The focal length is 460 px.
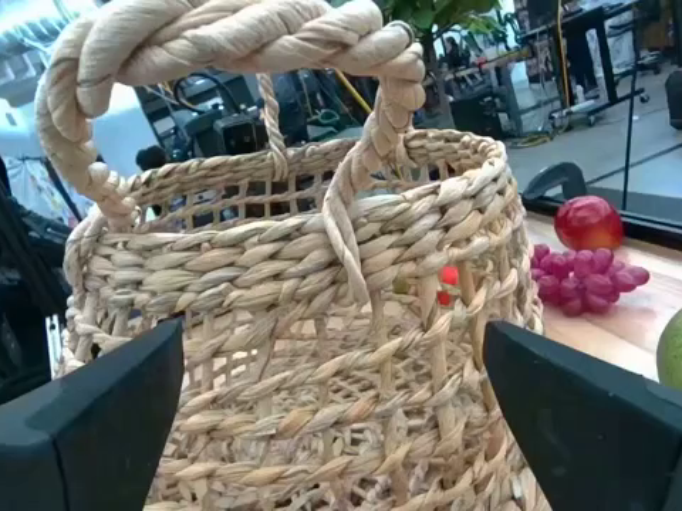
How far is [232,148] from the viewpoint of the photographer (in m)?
0.589

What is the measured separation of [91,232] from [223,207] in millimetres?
215

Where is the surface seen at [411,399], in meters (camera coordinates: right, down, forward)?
(0.023, 0.049, 0.157)

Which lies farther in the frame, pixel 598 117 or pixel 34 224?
pixel 598 117

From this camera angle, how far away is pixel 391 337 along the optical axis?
0.524 feet

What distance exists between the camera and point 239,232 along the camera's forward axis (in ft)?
0.514

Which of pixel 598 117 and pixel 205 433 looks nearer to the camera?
pixel 205 433

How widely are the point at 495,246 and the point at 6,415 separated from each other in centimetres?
15.4

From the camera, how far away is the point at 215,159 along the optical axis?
375mm

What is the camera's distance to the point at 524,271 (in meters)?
0.189

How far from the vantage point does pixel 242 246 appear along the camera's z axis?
0.156 m

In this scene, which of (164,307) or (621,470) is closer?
(621,470)

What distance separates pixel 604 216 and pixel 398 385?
1.438ft

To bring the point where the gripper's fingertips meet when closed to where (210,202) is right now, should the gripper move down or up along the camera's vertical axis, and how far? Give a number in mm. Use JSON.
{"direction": "up", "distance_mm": 65}

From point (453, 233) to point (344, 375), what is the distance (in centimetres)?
6.2

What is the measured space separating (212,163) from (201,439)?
265 mm

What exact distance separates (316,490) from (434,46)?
56.4 centimetres

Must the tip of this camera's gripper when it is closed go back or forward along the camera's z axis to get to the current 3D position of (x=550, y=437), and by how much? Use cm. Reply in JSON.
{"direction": "back", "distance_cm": 2.2}

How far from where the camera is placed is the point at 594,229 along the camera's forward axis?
50.7 cm

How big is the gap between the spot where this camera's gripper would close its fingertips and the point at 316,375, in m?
0.051

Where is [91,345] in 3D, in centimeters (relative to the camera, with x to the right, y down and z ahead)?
(-9.6, 3.5, 16.8)

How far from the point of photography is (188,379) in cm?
15.6

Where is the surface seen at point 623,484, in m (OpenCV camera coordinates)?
(0.042, 0.034, 0.072)

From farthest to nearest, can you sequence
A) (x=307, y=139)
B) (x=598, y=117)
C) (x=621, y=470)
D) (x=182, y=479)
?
(x=598, y=117)
(x=307, y=139)
(x=182, y=479)
(x=621, y=470)

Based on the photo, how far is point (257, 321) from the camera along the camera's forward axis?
0.511ft

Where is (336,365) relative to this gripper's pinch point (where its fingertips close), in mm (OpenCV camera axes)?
(-2, 18, 46)

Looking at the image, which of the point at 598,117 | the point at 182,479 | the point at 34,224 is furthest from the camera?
the point at 598,117
